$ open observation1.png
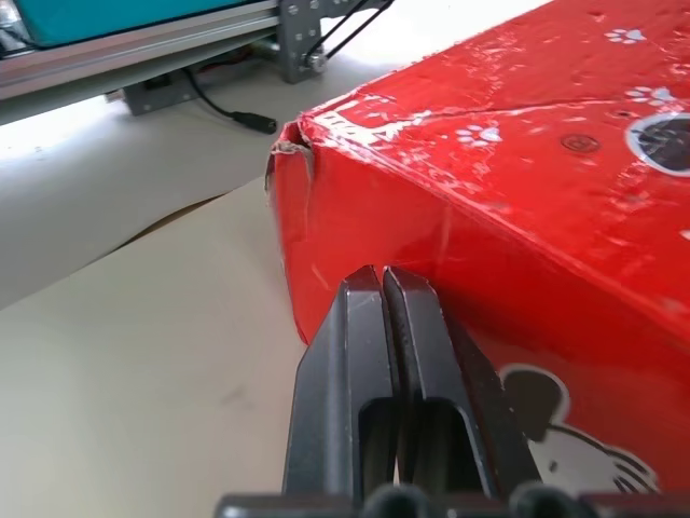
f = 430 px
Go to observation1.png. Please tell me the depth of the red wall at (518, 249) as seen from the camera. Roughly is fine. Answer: 3 inches.
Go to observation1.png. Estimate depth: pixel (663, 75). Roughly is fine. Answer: 4 inches.
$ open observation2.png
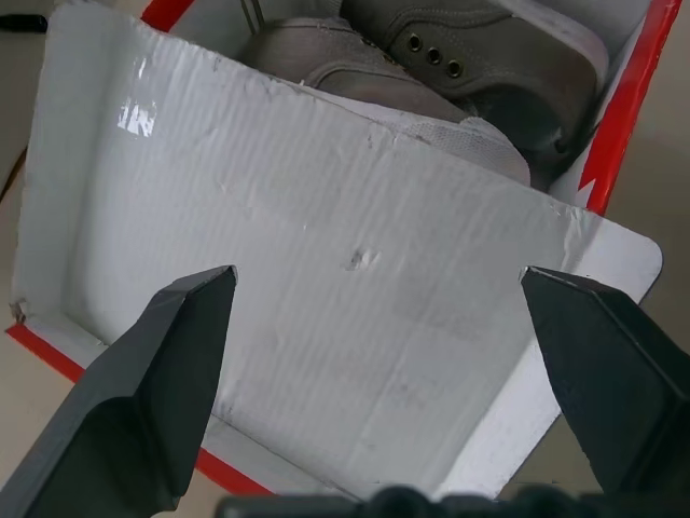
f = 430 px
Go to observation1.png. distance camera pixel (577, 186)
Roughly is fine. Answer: 3 inches.
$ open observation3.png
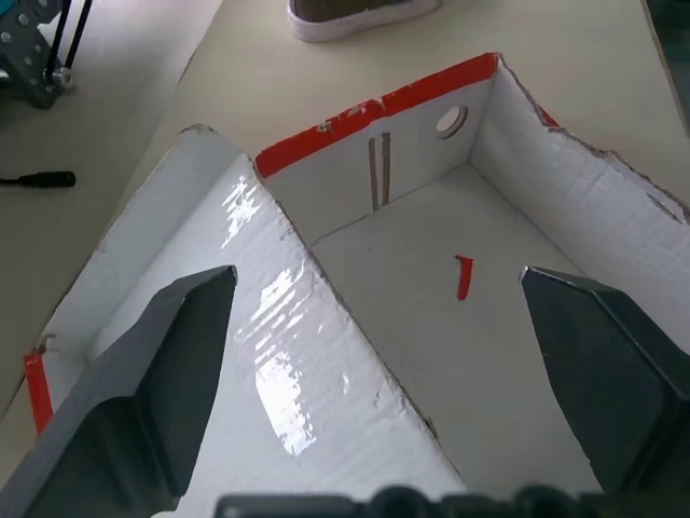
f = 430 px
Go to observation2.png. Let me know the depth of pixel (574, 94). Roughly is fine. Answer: 8 inches.
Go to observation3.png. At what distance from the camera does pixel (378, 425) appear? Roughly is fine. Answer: 5 inches.
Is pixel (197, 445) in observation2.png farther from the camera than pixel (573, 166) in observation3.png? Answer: No.
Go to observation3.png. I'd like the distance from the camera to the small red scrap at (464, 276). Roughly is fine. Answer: 9 inches.
